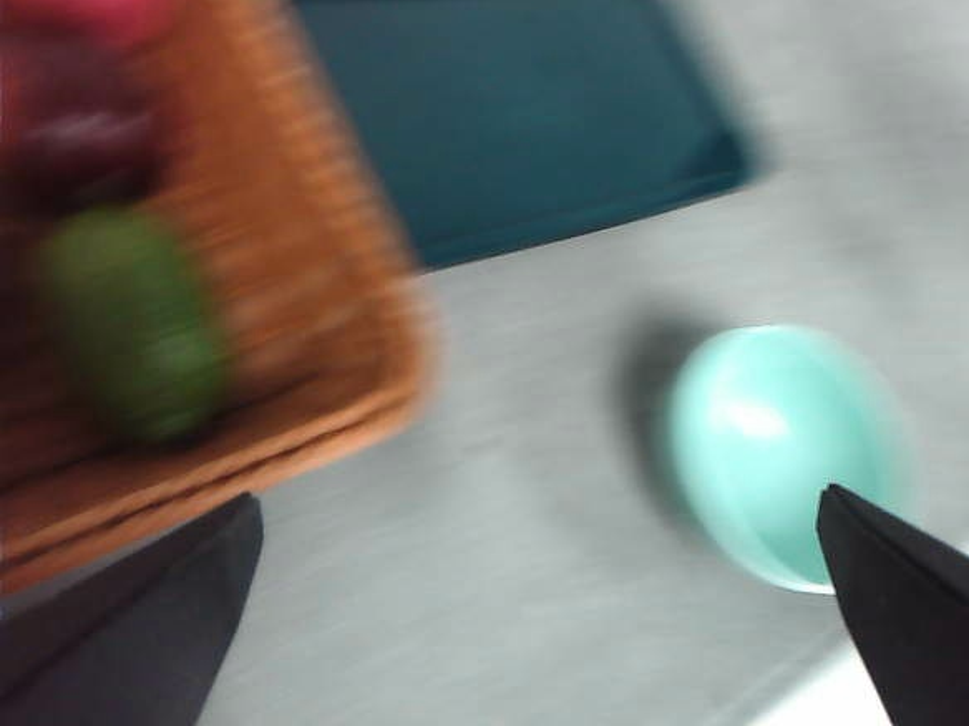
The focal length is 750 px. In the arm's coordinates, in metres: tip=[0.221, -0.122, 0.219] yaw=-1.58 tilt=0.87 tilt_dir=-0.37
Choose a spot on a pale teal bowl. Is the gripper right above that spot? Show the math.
Pale teal bowl: pixel (780, 415)
Going straight down, the gripper lands at: (348, 609)
Error right in the picture ≈ 0.210 m
Error up in the picture ≈ 0.100 m
Picture right, in the arm's axes = (cos(yaw), sin(yaw)) = (cos(-1.58), sin(-1.58)) = (-0.009, -1.000)
Picture up, in the arm's axes = (-sin(yaw), cos(yaw)) = (1.000, -0.009)
Move = error right × picture right + error up × picture up = 0.210 × (-0.009, -1.000) + 0.100 × (1.000, -0.009) = (0.098, -0.211) m
Goal = tip + move = (0.221, -0.122) + (0.098, -0.211) = (0.319, -0.333) m
Length of the move = √(0.098² + (-0.211)²) = 0.233 m
Lined up (within 0.02 m)? 0.233 ≥ 0.02, so no
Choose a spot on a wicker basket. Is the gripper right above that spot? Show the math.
Wicker basket: pixel (282, 216)
Going straight down, the gripper lands at: (348, 609)
Error right in the picture ≈ -0.047 m
Error up in the picture ≈ 0.140 m
Picture right, in the arm's axes = (cos(yaw), sin(yaw)) = (cos(-1.58), sin(-1.58)) = (-0.009, -1.000)
Picture up, in the arm's axes = (-sin(yaw), cos(yaw)) = (1.000, -0.009)
Move = error right × picture right + error up × picture up = -0.047 × (-0.009, -1.000) + 0.140 × (1.000, -0.009) = (0.140, 0.046) m
Goal = tip + move = (0.221, -0.122) + (0.140, 0.046) = (0.361, -0.076) m
Length of the move = √(0.140² + 0.046²) = 0.147 m
Lined up (within 0.02 m)? 0.147 ≥ 0.02, so no
